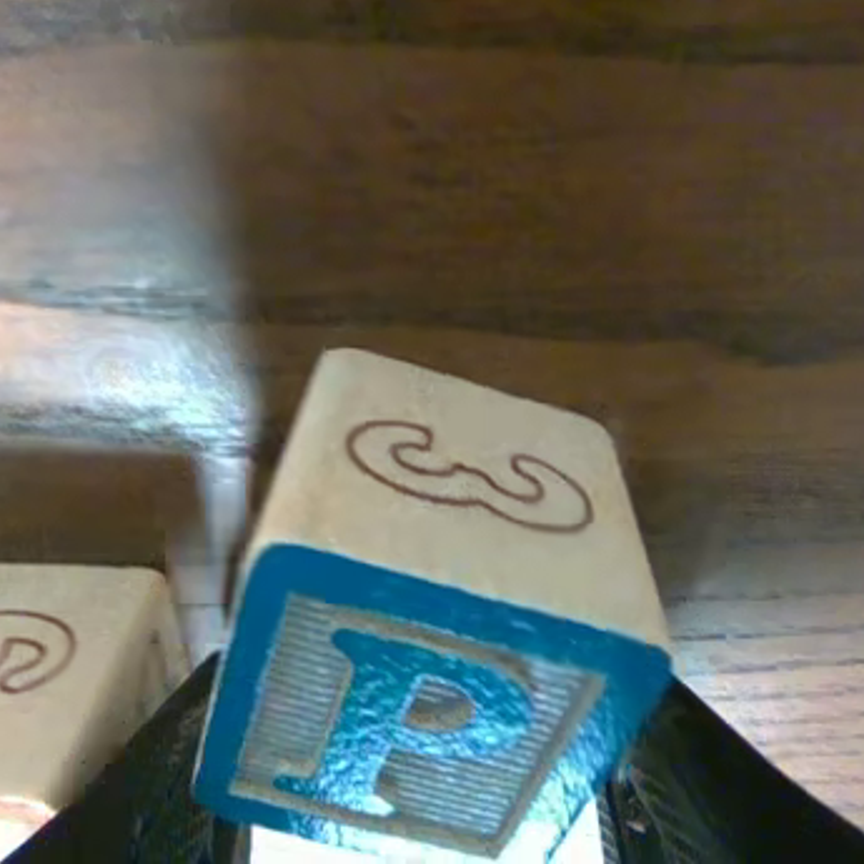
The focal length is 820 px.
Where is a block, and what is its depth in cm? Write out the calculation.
Position in the image: (447, 672)
Edge pixels: (244, 573), (669, 676)
Apparent size = sqrt((669 - 244)**2 + (676 - 573)**2) = 437 px
Physical size ~ 3.2 cm
Depth = focal length * physical size / apparent size = 820 * 3.2 / 437 = 6.0 cm
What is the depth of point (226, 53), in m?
0.07
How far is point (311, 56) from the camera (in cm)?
6.6
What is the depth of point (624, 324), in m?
0.07
